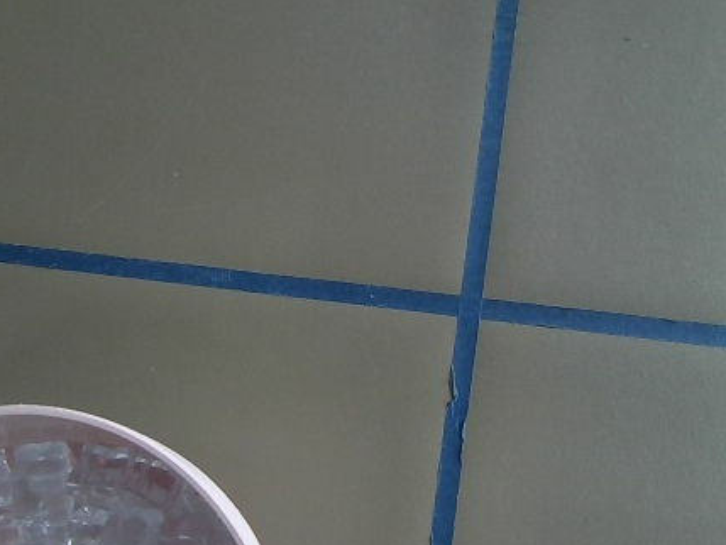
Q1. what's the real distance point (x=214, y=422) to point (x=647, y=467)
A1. 20.2 centimeters

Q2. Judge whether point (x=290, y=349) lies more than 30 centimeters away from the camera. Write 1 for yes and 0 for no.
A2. 1

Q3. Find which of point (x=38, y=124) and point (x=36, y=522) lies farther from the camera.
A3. point (x=38, y=124)

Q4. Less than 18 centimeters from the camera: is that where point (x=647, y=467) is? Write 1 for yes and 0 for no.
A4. 0

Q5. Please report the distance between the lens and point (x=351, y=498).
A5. 36.2 centimeters

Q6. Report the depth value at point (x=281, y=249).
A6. 38.3 centimeters

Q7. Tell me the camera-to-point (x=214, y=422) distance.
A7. 37.4 centimeters

